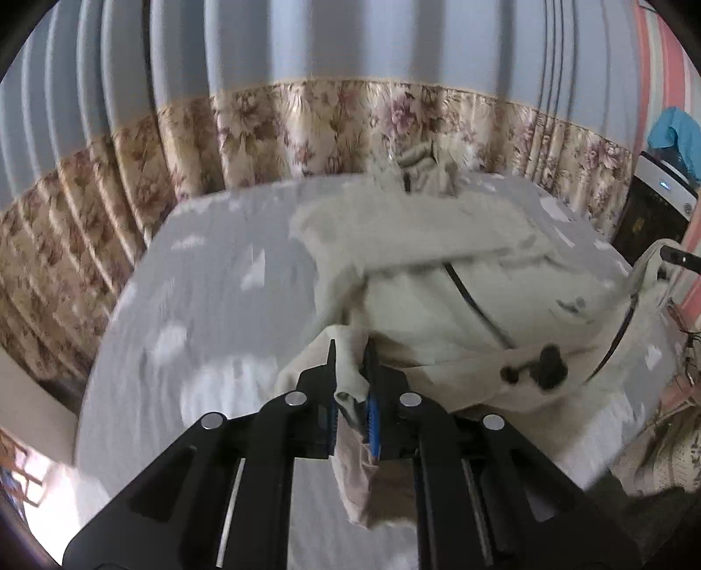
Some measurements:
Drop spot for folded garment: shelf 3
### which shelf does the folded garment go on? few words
shelf 3

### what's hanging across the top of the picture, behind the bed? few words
blue and floral curtains

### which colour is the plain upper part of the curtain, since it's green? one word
Blue

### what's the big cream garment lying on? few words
a grey patterned sheet

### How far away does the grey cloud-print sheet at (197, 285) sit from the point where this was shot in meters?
0.341

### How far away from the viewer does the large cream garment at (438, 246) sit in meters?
0.341

